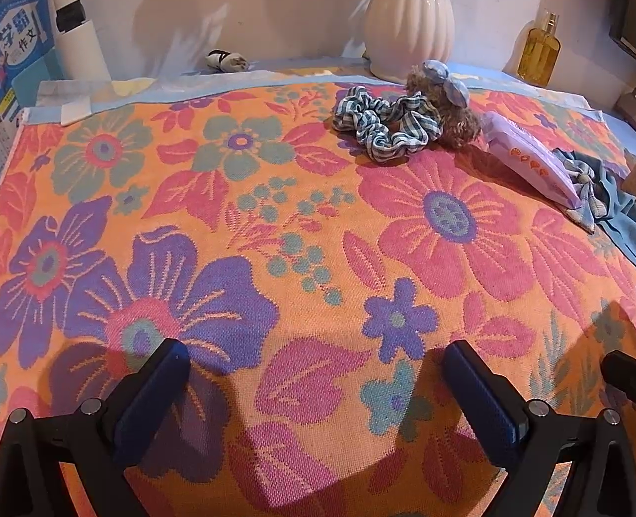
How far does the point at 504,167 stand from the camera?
0.596 ft

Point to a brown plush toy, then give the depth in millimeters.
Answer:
(456,121), 165 millimeters

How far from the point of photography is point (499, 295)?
0.12m

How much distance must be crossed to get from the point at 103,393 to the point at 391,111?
221mm

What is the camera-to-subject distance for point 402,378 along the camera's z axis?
106 mm

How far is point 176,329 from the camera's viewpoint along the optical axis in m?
0.11

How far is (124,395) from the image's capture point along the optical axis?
0.227 ft

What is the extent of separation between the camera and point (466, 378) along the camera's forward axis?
0.289 ft

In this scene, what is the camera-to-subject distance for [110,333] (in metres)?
0.11

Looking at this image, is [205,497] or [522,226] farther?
[522,226]

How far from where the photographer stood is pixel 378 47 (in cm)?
23.5

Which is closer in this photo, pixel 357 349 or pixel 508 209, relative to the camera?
pixel 357 349

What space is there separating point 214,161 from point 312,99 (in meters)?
0.10

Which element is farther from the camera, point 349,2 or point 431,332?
point 349,2

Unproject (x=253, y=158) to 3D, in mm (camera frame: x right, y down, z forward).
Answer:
(-39, -61, 176)

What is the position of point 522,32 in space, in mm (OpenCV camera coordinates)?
(314, -341, 287)

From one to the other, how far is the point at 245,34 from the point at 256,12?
0.03m

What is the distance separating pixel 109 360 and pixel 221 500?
0.07 m
